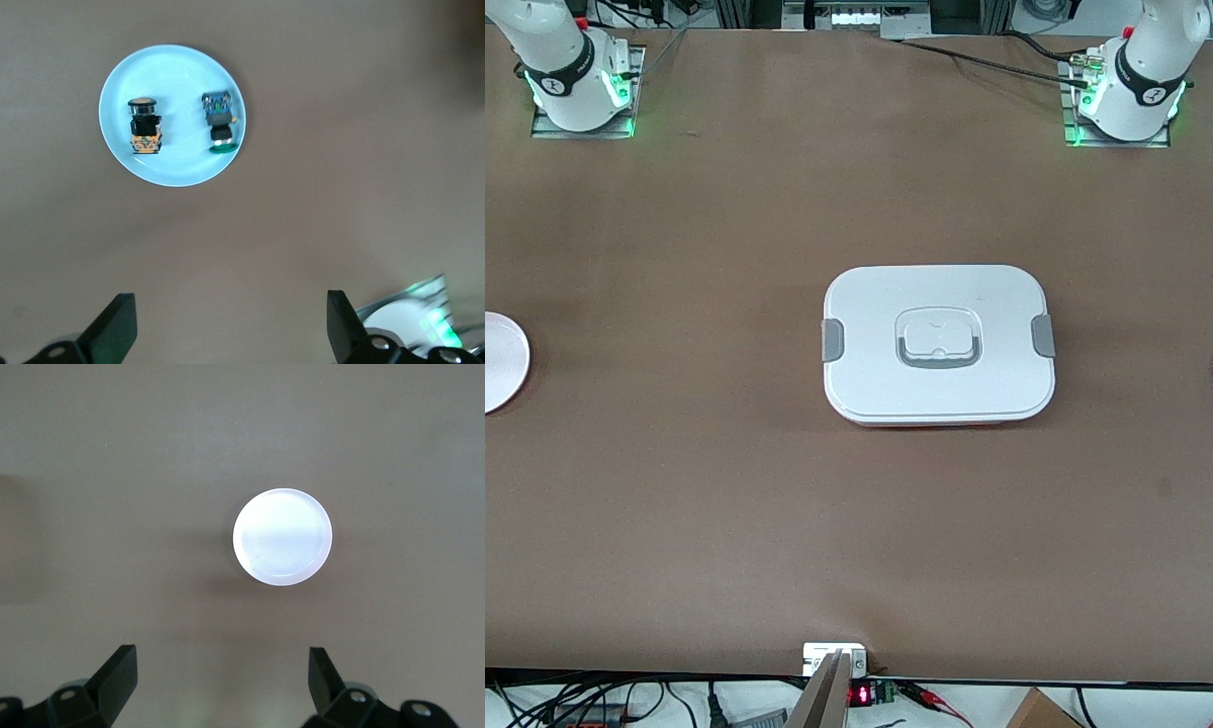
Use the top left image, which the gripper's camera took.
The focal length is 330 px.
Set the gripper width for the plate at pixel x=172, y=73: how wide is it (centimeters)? 18.5 cm.
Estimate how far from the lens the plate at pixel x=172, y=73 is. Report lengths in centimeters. 40.9 cm.
